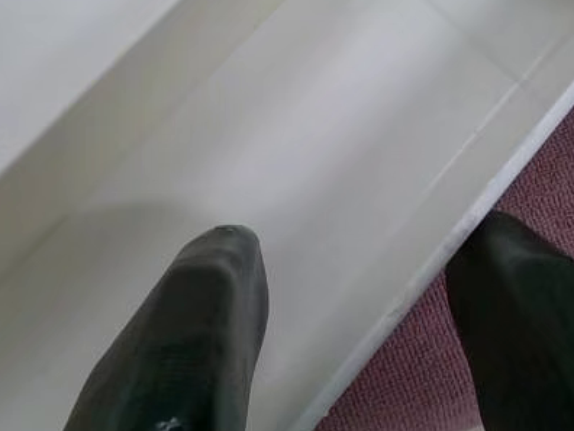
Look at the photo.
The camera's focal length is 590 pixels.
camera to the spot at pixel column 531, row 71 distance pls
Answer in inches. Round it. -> 6
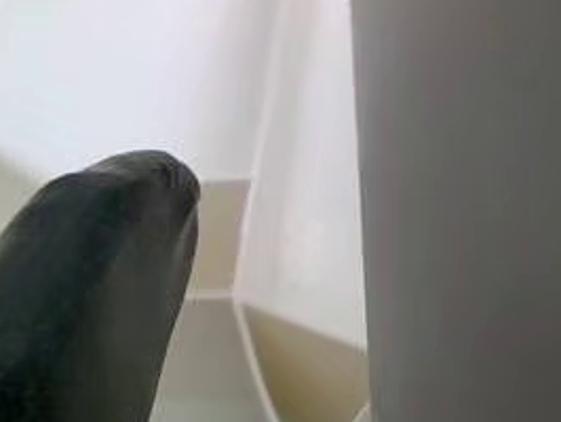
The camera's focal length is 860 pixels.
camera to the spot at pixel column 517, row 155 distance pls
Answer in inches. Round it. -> 2
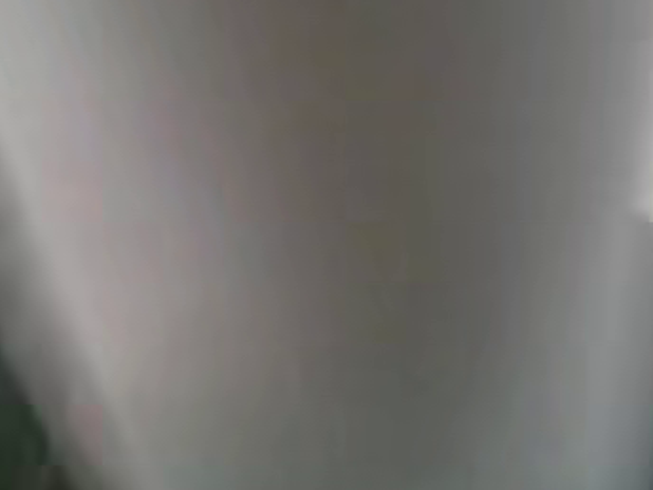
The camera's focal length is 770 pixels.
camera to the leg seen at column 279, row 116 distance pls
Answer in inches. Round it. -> 3
